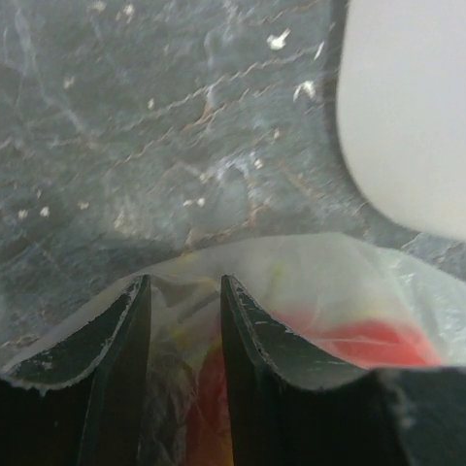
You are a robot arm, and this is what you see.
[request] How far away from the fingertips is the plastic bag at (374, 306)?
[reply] 12.2 cm
